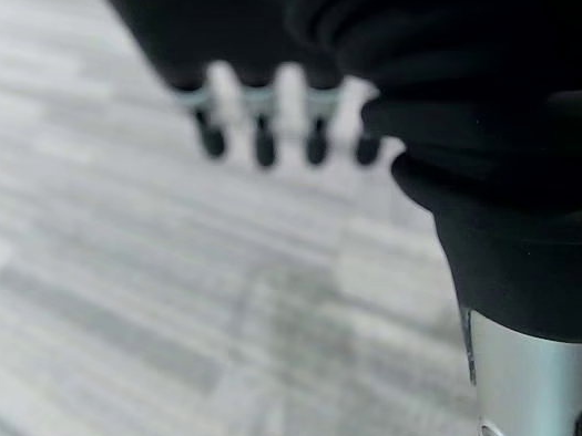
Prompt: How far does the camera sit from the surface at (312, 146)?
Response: 0.196 m

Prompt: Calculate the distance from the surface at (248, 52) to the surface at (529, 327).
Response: 0.102 m

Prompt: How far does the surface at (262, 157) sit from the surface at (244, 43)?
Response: 0.090 m

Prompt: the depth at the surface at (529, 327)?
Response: 0.071 m

